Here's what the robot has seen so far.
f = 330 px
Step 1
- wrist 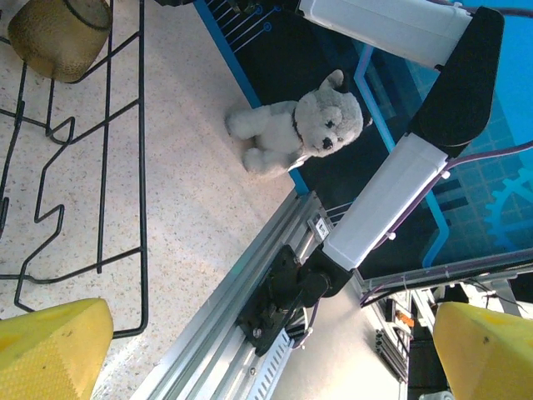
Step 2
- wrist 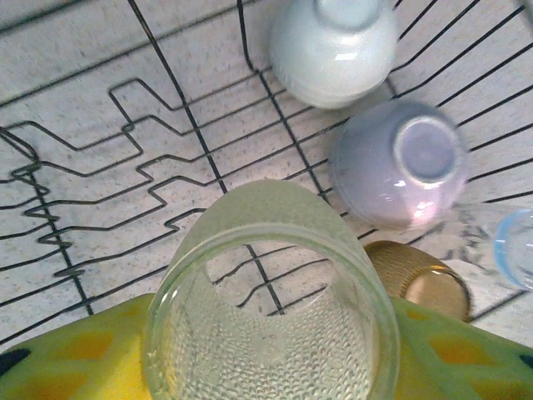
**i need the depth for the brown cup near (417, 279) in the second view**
about 0.208 metres

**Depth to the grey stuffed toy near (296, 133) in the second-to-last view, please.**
about 0.547 metres

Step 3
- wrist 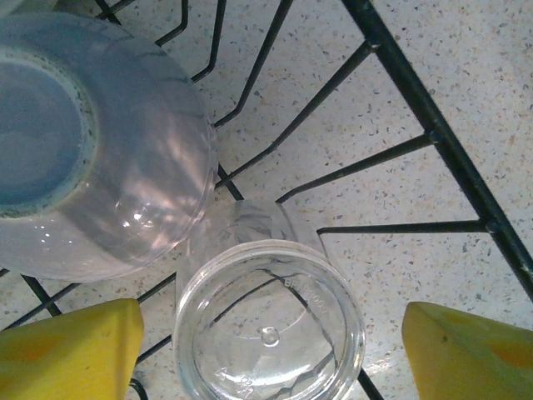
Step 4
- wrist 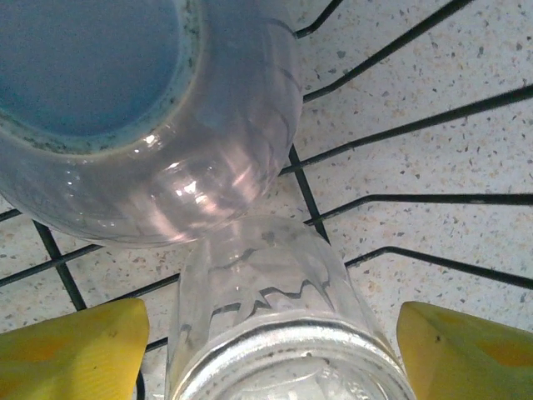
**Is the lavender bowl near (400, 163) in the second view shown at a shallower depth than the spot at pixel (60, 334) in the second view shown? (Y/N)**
N

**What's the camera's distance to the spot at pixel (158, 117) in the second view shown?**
about 0.318 metres

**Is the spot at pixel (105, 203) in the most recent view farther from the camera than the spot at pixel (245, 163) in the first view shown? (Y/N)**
N

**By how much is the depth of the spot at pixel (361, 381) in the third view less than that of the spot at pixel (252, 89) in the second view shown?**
0.130 metres

